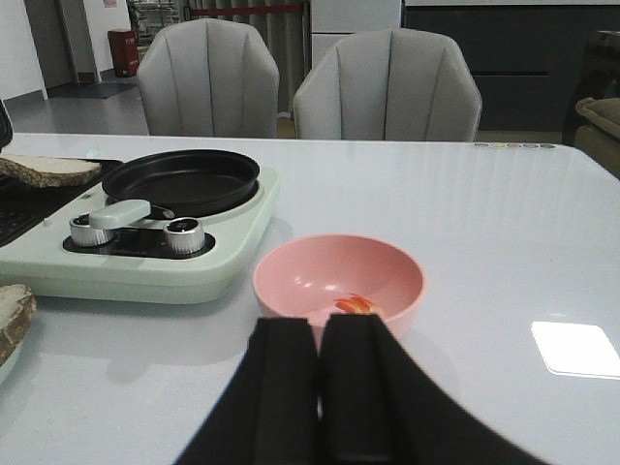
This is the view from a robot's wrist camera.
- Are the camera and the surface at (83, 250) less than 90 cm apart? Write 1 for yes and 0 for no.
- 1
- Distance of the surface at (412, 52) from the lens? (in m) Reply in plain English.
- The distance from the camera to the surface at (412, 52) is 1.259 m.
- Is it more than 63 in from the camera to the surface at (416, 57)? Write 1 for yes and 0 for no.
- 0
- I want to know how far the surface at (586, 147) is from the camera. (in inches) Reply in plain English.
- The distance between the lens and the surface at (586, 147) is 58.4 in.
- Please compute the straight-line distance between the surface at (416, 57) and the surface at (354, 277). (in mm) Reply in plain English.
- The direct distance between the surface at (416, 57) and the surface at (354, 277) works out to 990 mm.
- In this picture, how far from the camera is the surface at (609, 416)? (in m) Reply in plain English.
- Relative to the camera, the surface at (609, 416) sits at a depth of 0.314 m.
